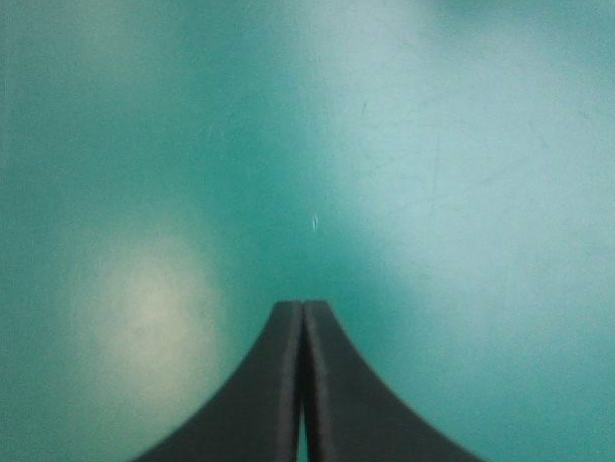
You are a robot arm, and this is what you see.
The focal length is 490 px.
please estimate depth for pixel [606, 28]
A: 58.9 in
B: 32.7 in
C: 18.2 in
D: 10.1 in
D

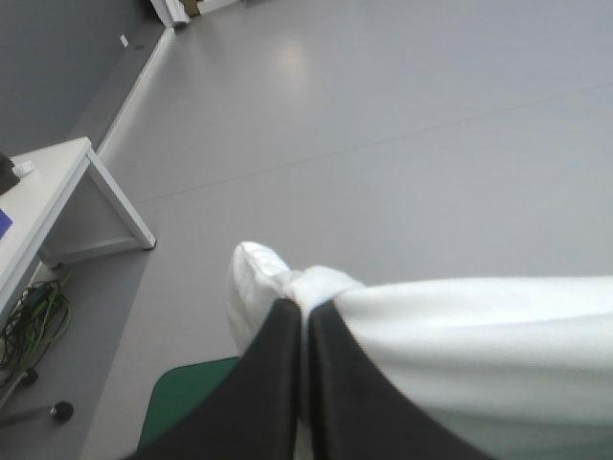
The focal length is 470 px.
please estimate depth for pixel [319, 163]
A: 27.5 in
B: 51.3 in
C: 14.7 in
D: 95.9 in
D

